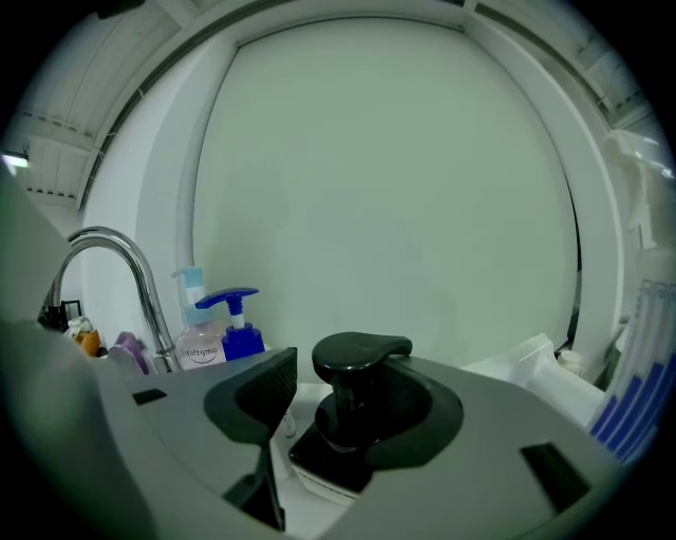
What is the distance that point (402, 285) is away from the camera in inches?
13.24

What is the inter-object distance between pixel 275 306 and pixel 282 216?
21.7 cm

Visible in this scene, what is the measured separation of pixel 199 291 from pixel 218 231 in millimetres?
355

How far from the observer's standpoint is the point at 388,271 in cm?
33.9

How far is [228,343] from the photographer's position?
0.311ft

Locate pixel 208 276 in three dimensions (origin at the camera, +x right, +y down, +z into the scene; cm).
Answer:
(-36.1, 1.4, 39.0)

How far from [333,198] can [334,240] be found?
0.099m

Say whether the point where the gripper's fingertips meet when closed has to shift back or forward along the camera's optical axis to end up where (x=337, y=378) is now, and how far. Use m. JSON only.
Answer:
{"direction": "back", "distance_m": 0.034}

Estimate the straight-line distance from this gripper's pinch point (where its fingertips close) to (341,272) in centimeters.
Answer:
24.9

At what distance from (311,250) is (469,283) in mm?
391

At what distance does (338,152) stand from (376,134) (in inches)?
4.48

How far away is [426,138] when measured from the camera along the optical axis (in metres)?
0.309

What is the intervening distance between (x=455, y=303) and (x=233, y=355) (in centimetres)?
43.1

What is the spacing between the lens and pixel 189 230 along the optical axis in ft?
1.294

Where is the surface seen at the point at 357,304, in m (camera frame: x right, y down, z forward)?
(0.053, 0.072, 0.348)

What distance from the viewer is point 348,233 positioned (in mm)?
344

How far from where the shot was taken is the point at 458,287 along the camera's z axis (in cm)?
32.2

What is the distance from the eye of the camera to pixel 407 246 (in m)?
0.331

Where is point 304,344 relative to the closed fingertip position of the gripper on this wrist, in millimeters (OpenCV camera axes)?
(-63, 123, 256)

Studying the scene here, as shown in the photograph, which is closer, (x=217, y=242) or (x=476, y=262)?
(x=476, y=262)

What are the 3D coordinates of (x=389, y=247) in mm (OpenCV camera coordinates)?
(122, -55, 336)

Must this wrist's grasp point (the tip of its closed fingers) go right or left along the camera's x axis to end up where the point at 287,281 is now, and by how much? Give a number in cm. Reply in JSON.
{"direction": "left", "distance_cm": 10.0}

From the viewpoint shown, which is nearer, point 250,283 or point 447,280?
point 447,280

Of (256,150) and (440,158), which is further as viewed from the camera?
(256,150)

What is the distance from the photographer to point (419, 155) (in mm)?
315
